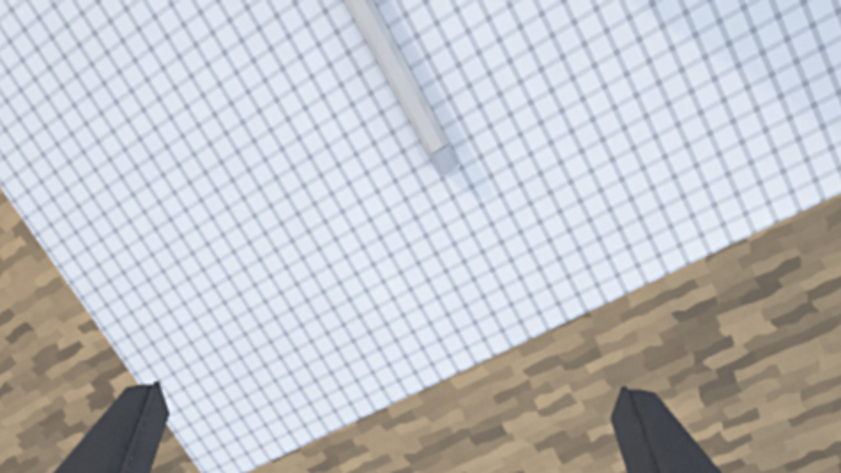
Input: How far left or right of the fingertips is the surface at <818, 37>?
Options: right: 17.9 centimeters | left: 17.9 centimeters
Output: right: 17.9 centimeters
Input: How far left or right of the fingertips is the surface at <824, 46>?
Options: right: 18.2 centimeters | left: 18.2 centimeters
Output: right: 18.2 centimeters
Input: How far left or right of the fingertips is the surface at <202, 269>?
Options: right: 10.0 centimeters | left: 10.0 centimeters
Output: left: 10.0 centimeters
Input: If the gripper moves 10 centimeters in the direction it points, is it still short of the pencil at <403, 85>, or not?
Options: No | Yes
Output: Yes
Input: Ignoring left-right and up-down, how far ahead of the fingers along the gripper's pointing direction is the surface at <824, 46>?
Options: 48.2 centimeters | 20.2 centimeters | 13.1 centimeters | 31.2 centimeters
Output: 20.2 centimeters
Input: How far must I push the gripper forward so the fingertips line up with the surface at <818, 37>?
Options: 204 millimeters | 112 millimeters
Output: 204 millimeters
